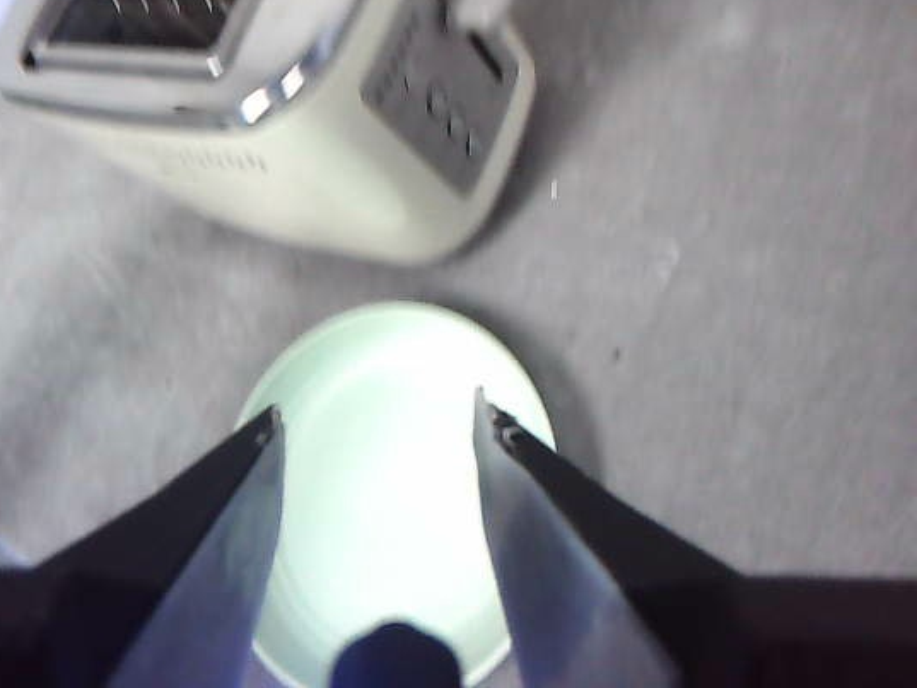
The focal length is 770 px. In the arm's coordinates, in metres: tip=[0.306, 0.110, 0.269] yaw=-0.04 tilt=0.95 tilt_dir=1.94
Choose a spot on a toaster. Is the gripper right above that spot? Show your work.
Toaster: at (327, 91)
Where the gripper would land: (676, 595)
Offset right in the image ≈ -0.076 m
Offset up in the image ≈ 0.175 m
Image right, in the arm's axes = (cos(yaw), sin(yaw)) = (cos(-0.04), sin(-0.04)) = (0.999, -0.040)
Image up, in the arm's axes = (-sin(yaw), cos(yaw)) = (0.040, 0.999)
Move = offset right · image right + offset up · image up = -0.076 · (0.999, -0.040) + 0.175 · (0.040, 0.999) = (-0.069, 0.178) m
Target = tip + move = (0.306, 0.110) + (-0.069, 0.178) = (0.237, 0.288) m
Distance to move = √((-0.069)² + 0.178²) = 0.191 m
Lined up (within 0.02 m)? 0.191 ≥ 0.02, so no
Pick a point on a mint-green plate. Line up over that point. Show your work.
Mint-green plate: at (379, 547)
Where the gripper would land: (676, 595)
Offset right in the image ≈ -0.138 m
Offset up in the image ≈ 0.026 m
Image right, in the arm's axes = (cos(yaw), sin(yaw)) = (cos(-0.04), sin(-0.04)) = (0.999, -0.040)
Image up, in the arm's axes = (-sin(yaw), cos(yaw)) = (0.040, 0.999)
Move = offset right · image right + offset up · image up = -0.138 · (0.999, -0.040) + 0.026 · (0.040, 0.999) = (-0.137, 0.031) m
Target = tip + move = (0.306, 0.110) + (-0.137, 0.031) = (0.169, 0.141) m
Distance to move = √((-0.137)² + 0.031²) = 0.140 m
Lined up before the move (within 0.02 m)? 0.140 ≥ 0.02, so no
